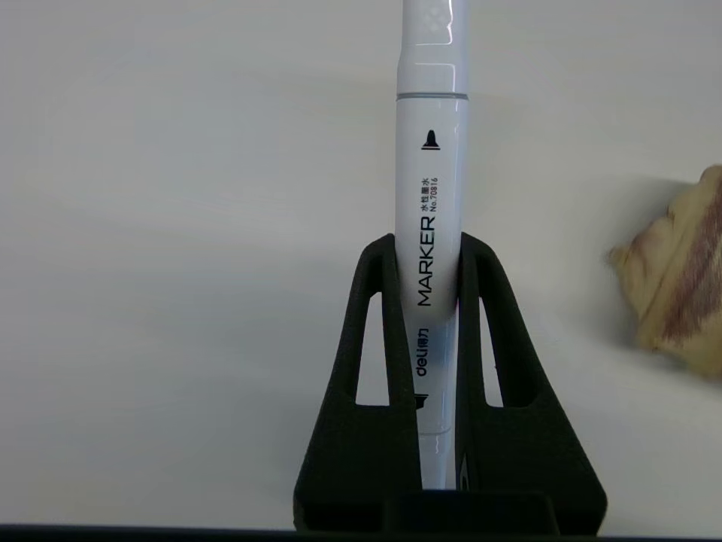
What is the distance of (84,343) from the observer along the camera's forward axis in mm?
185

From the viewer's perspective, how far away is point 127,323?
0.184 m

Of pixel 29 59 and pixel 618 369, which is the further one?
pixel 29 59

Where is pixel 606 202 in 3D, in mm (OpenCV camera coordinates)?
(84, -23, 162)

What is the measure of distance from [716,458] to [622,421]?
0.090 ft

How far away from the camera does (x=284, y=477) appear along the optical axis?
0.534 ft

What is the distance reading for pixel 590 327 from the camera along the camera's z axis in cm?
15.5

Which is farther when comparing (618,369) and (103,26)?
(103,26)

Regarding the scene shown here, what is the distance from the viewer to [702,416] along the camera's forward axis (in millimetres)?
144

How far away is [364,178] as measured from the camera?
17.8 centimetres

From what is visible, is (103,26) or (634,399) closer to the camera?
(634,399)

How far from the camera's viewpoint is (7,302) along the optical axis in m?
0.194

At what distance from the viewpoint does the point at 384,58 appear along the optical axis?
0.607ft

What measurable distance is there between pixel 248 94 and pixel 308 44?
0.101 feet

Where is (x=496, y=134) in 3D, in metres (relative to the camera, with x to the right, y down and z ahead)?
(0.049, -0.049, 0.172)

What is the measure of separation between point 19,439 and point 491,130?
0.206 metres

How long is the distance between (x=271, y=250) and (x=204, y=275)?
0.027 m
